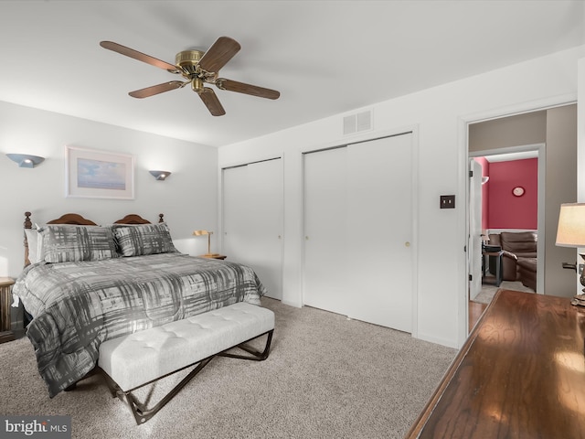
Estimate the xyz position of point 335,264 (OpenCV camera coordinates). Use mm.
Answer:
(542, 565, 3635)

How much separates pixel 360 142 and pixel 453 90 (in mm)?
992

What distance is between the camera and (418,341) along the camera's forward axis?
280cm

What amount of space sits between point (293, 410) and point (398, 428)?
2.01 feet

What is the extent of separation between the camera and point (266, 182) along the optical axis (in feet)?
14.2

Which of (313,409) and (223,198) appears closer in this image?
(313,409)

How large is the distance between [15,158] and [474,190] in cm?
554

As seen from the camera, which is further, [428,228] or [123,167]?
[123,167]

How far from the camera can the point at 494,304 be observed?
1491 millimetres

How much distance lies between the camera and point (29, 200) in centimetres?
323

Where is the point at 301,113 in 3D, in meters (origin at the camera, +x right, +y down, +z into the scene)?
(0.10, -1.25, 3.44)

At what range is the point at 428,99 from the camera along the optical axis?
110 inches

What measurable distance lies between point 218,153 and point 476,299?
4.61 m

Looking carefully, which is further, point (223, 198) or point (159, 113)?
point (223, 198)

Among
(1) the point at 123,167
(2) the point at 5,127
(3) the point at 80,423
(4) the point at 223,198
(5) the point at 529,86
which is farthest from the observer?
(4) the point at 223,198

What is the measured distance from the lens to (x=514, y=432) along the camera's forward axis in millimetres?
605

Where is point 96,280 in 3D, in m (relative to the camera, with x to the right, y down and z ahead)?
(-1.46, 0.45, 2.17)

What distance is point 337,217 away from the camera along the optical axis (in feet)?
11.8

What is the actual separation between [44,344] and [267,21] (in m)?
2.36

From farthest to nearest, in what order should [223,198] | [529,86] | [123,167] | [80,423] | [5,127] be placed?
1. [223,198]
2. [123,167]
3. [5,127]
4. [529,86]
5. [80,423]

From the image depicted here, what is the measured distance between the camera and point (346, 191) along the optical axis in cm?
346

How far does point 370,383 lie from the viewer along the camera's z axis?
208 cm

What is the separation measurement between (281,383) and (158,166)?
3.55m
